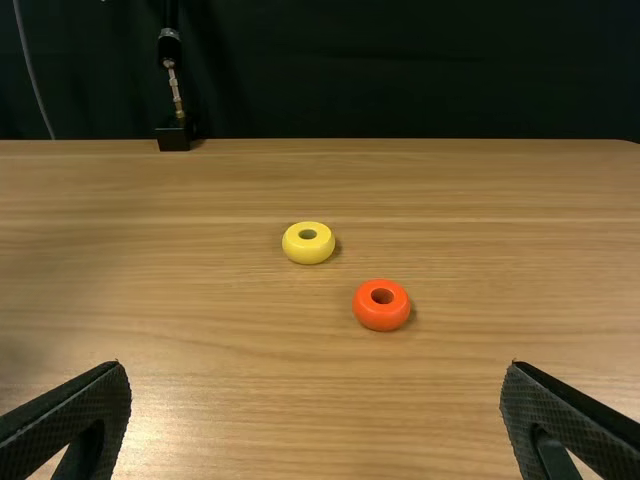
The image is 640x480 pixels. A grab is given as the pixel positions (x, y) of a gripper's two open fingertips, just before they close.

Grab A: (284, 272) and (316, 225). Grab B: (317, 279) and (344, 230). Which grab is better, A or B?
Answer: A

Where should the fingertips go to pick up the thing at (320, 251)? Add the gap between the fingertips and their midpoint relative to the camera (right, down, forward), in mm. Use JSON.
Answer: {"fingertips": [[271, 250], [344, 248]], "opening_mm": 69, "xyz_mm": [-5, 7, 367]}

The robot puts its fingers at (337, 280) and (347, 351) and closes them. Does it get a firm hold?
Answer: No

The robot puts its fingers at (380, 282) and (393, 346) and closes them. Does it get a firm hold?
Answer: Yes

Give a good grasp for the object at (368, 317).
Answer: [[340, 305], [422, 318]]

